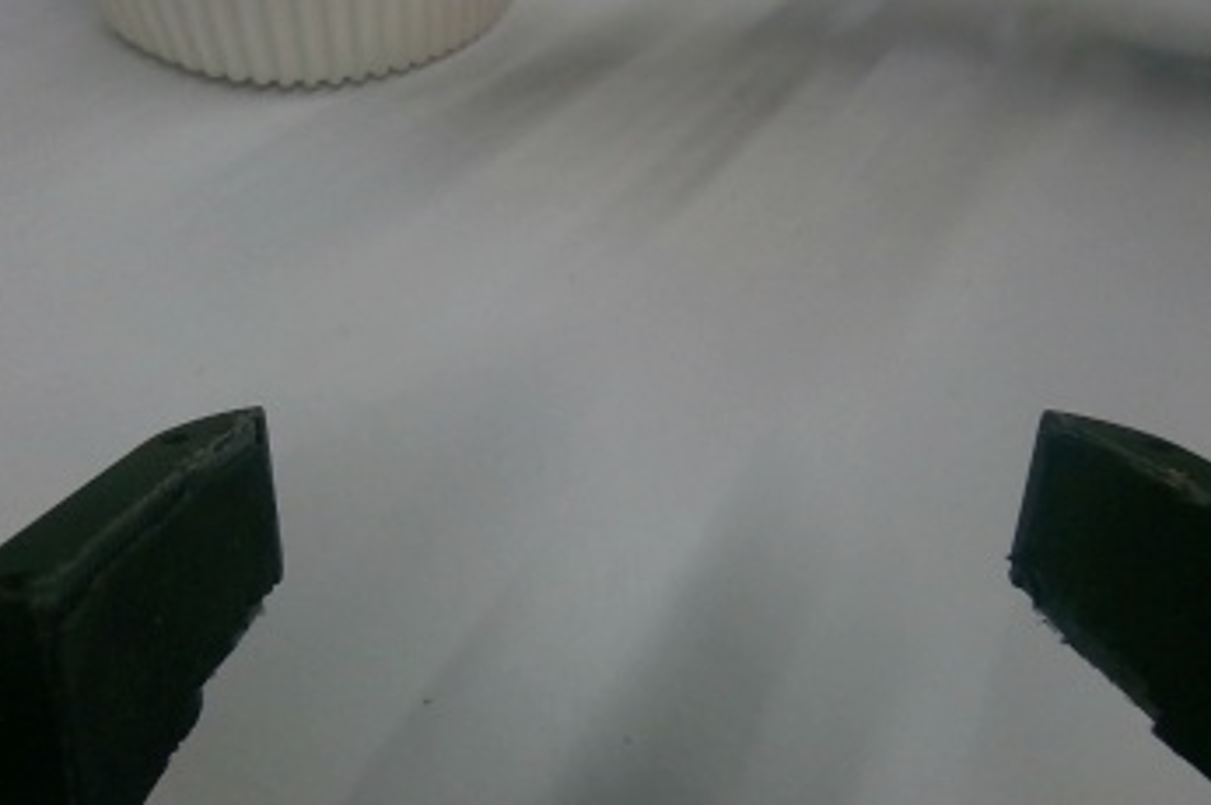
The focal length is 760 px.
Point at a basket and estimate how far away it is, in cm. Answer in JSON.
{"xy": [264, 26], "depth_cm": 21.0}
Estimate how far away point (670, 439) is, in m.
0.17
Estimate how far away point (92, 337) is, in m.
0.17
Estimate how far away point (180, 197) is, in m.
0.20
